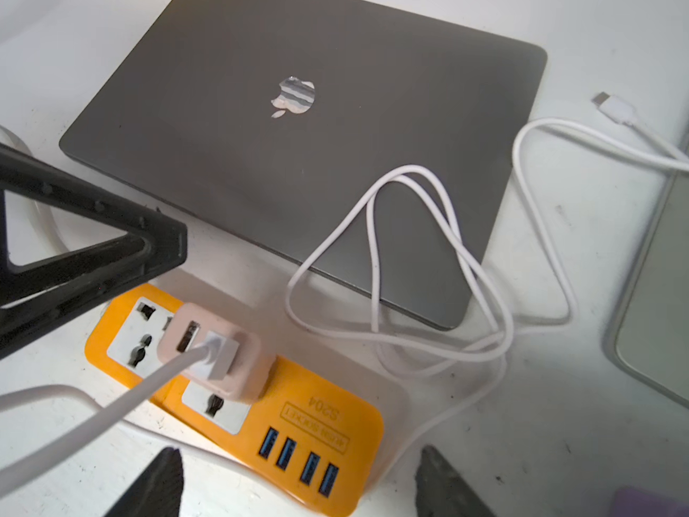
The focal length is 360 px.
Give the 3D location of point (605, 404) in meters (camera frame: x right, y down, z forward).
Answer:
(0.133, 0.071, 0.207)

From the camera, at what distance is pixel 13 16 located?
0.298 m

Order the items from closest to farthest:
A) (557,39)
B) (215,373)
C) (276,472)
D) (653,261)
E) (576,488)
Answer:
(215,373) → (276,472) → (576,488) → (653,261) → (557,39)

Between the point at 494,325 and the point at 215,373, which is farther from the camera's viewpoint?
the point at 494,325

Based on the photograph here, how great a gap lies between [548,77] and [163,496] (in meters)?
0.331

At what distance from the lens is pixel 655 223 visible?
242mm

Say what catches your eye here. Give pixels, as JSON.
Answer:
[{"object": "white cable", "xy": [110, 412]}]

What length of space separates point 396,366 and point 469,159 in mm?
132

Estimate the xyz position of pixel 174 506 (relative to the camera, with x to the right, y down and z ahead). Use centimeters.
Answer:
(-4.4, 5.9, 8.5)

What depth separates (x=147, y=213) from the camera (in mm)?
111

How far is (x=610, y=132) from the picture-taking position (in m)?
0.271

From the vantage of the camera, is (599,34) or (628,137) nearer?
(628,137)

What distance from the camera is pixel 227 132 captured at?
244mm

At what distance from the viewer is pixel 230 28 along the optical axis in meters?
0.283

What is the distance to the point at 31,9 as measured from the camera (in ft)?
0.993

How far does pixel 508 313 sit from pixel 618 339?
6.2 centimetres

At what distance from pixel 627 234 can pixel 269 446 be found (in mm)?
239

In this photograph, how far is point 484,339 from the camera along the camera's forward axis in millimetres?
210
